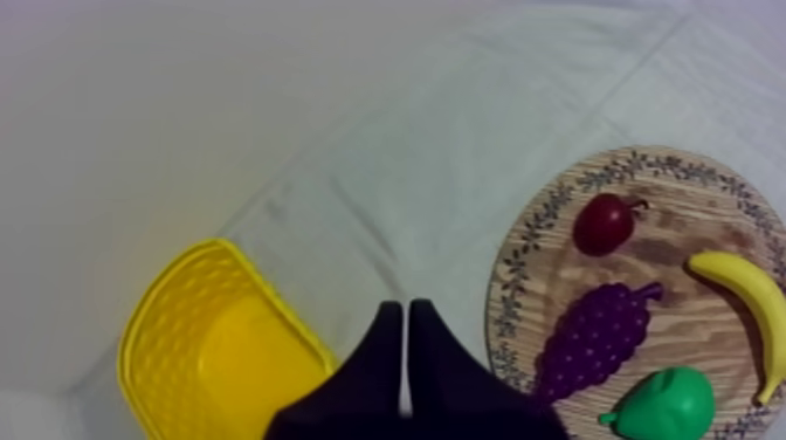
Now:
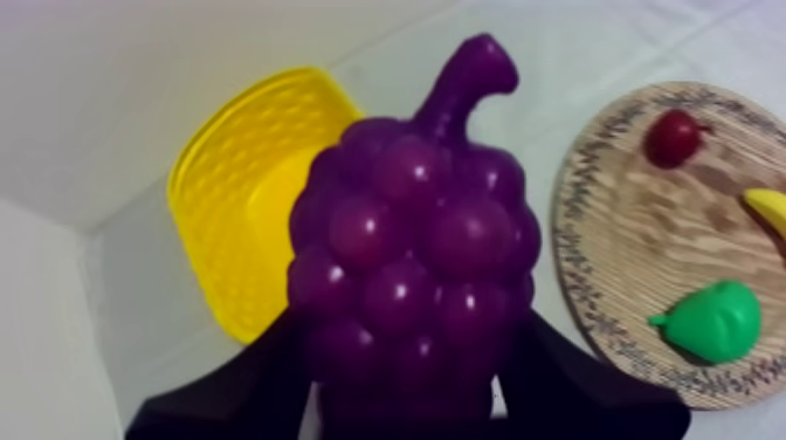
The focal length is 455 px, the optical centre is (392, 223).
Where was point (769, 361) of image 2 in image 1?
[733, 423]
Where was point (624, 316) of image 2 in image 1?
[572, 421]
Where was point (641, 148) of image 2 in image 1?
[572, 240]
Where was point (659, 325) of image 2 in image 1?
[610, 422]
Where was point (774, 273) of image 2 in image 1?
[730, 332]
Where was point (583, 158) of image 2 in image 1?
[510, 268]
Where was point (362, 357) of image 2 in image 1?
out of view
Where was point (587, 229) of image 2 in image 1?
[523, 344]
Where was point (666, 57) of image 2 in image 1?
[586, 122]
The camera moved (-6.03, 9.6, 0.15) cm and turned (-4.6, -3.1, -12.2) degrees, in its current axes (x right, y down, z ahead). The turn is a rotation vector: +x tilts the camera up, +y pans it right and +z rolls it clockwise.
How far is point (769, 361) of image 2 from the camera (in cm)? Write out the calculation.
In image 1: (733, 423)
Lens distortion: too large to triangulate
Depth ≈ 29.0 cm
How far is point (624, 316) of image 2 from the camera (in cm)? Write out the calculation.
In image 1: (572, 421)
Lens distortion: too large to triangulate
Depth ≈ 34.9 cm
